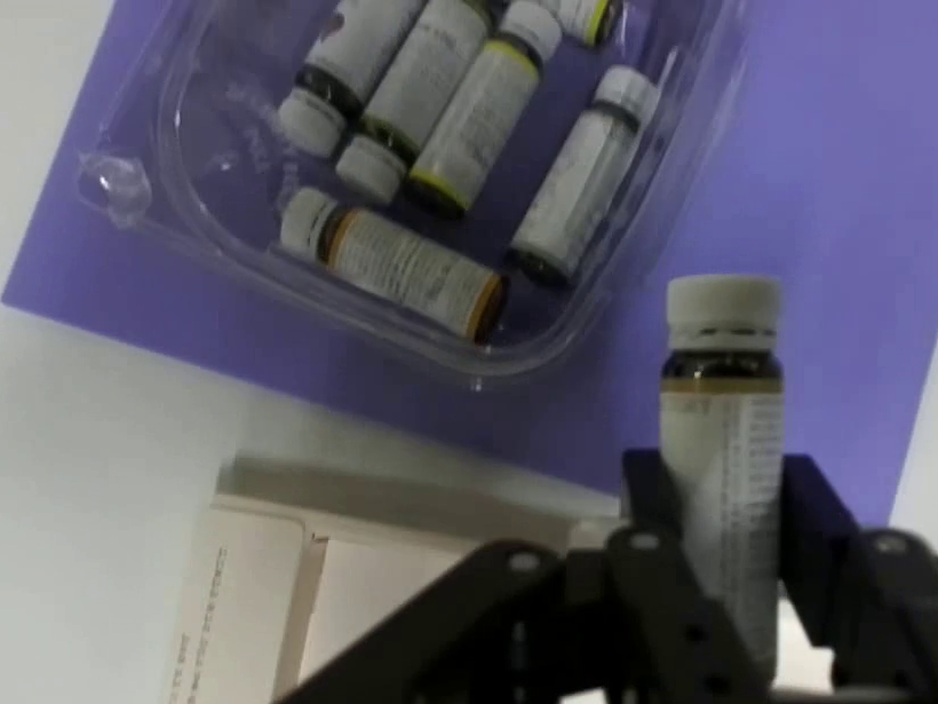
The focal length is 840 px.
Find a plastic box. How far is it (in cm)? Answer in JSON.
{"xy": [482, 365], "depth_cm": 30.7}
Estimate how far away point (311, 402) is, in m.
0.303
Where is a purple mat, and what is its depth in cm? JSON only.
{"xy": [840, 184], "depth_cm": 32.3}
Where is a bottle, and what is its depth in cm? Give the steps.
Location: (723, 452)
Edges: (672, 475), (781, 479)
Size in pixels = sqrt((781 - 672)^2 + (479 - 475)^2) = 109 px
Physical size: about 2.0 cm
Distance = focal length * physical size / size in pixels = 840 * 2.0 / 109 = 15.4 cm
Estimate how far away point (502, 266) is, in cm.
30.7
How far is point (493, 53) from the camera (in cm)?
29.2
